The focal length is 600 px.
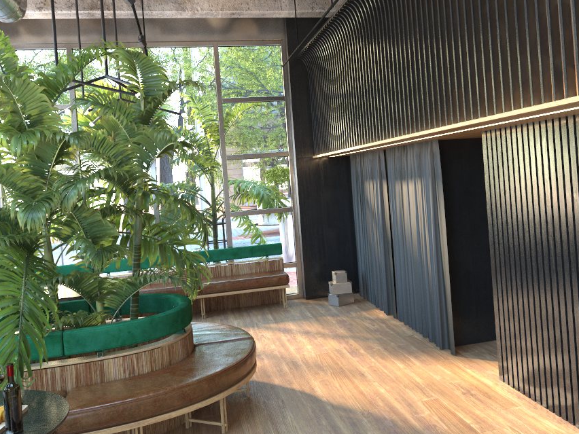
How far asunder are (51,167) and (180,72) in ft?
13.7

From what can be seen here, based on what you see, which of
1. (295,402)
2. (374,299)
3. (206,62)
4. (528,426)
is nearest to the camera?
(528,426)

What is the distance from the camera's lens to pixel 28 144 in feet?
15.0

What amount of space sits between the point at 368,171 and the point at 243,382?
385 centimetres

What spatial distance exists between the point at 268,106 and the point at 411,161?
324cm

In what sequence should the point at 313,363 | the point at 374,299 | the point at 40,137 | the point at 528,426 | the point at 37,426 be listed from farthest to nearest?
the point at 374,299
the point at 313,363
the point at 40,137
the point at 528,426
the point at 37,426

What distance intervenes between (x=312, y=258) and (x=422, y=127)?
432 centimetres

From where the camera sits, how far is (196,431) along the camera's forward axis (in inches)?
178

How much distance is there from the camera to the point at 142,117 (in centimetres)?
499

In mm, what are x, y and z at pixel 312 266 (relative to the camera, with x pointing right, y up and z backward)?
(335, -711, -8770)

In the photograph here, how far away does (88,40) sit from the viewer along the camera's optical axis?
8231 mm

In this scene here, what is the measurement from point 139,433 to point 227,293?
147 inches

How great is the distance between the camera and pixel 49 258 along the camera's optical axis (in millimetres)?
4903

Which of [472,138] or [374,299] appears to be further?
[374,299]

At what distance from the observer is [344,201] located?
880 centimetres

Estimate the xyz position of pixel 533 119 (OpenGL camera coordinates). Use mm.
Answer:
(1578, 628, -3768)

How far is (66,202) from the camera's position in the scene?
4.32 m

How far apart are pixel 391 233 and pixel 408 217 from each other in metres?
0.72

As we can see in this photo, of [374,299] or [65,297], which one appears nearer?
[65,297]

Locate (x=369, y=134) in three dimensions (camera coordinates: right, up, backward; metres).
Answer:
(0.82, 0.85, -6.09)

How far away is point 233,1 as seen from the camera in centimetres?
775

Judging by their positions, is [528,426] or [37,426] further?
[528,426]

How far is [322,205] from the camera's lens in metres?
8.75
